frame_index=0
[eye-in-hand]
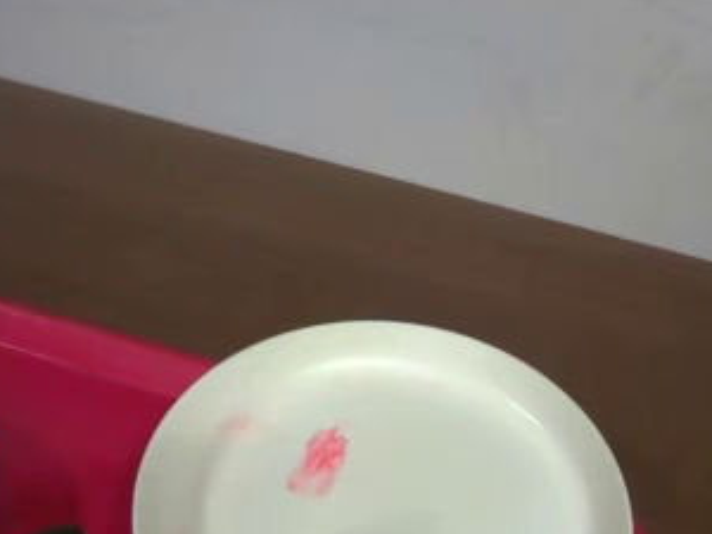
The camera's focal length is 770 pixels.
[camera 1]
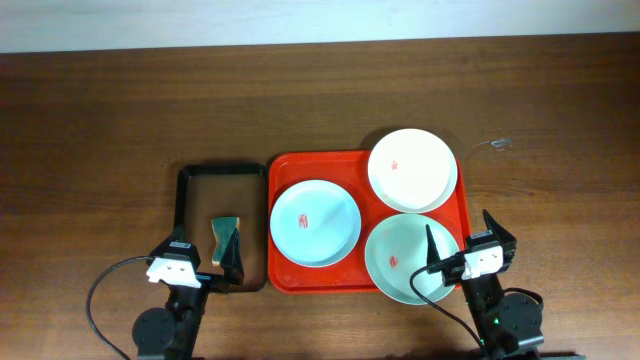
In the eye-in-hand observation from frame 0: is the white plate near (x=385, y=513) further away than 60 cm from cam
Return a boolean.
False
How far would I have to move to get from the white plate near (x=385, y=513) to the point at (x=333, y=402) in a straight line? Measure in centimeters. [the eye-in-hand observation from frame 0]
Approx. 6.2 cm
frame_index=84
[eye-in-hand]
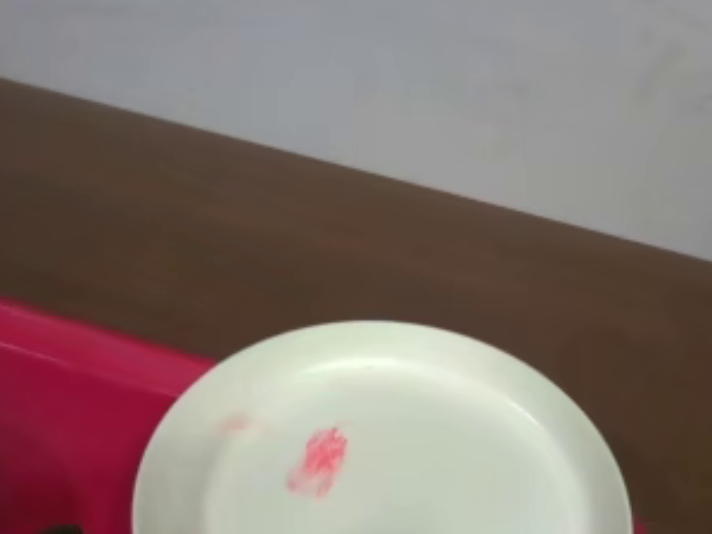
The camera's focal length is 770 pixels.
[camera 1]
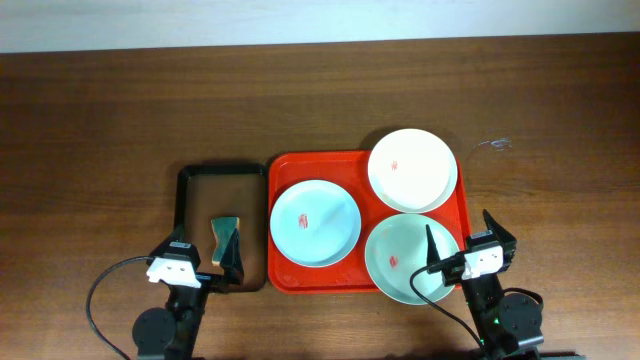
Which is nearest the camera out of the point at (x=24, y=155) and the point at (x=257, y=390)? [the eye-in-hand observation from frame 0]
The point at (x=257, y=390)
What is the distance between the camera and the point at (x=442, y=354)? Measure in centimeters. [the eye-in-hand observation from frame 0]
Approx. 36.5 cm
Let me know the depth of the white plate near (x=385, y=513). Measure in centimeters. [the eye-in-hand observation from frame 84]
Approx. 30.7 cm
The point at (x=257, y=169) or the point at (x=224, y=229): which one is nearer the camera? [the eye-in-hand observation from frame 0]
The point at (x=224, y=229)
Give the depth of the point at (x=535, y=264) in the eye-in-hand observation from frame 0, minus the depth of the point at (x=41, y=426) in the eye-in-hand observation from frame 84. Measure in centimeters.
19.8 cm
